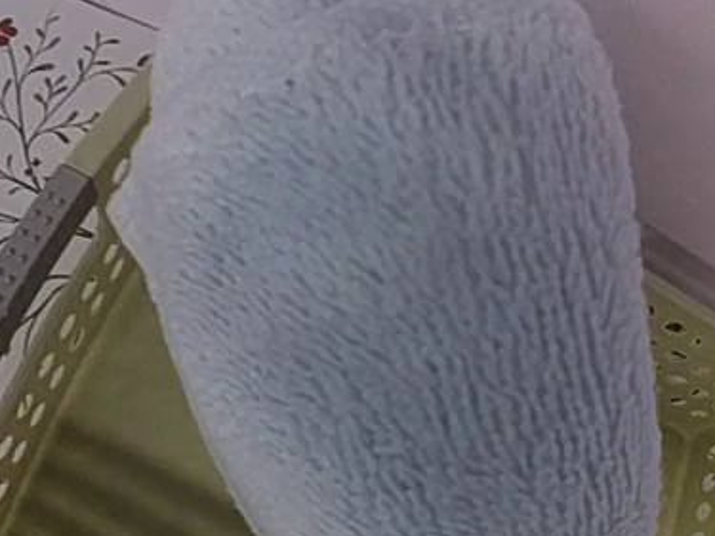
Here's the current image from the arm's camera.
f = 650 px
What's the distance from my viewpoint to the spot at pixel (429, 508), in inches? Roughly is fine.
2 inches.
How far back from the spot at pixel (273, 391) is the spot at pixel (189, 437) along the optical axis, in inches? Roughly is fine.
7 inches.
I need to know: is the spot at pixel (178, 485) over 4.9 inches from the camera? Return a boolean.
True
